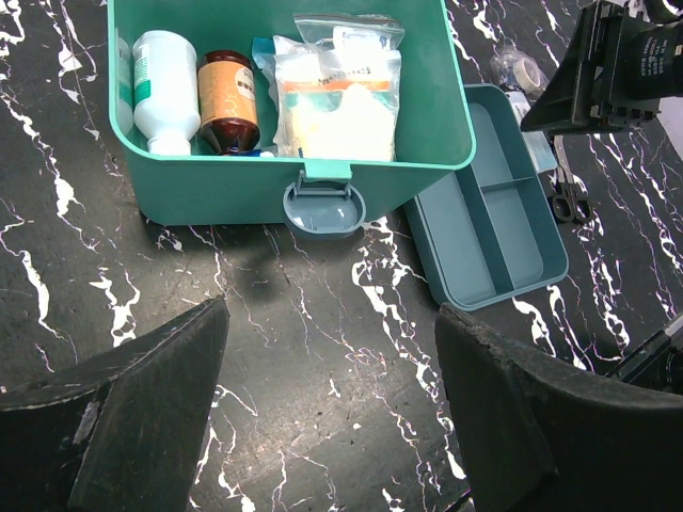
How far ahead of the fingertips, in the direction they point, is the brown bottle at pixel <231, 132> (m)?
0.185m.
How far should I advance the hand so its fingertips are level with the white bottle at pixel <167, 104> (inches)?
7.3in.
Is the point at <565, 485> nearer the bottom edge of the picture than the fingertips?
Yes.
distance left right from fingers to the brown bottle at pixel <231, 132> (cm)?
7.5cm to the left.
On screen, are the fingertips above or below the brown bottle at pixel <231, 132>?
Below.
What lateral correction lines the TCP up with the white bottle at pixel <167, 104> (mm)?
116mm to the left.
